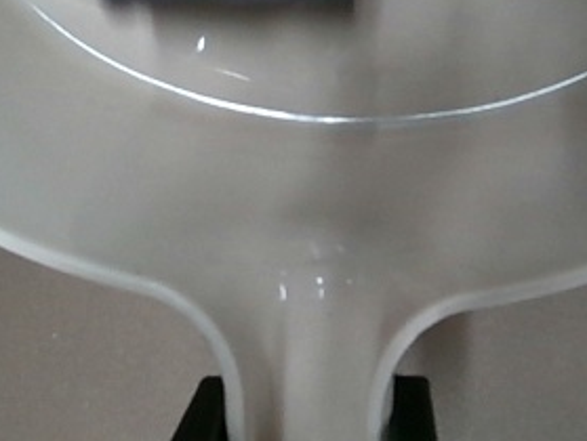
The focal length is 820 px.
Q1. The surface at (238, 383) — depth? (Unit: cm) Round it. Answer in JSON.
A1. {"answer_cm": 14}

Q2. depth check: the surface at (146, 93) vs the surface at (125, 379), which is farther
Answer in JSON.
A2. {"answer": "surface at (125, 379)"}

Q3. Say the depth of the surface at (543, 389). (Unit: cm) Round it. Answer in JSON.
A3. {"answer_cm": 21}

